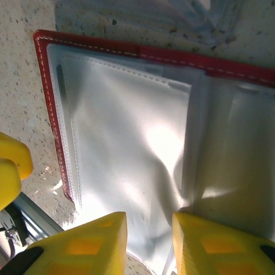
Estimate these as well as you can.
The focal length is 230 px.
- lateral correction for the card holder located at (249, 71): right by 0.025 m
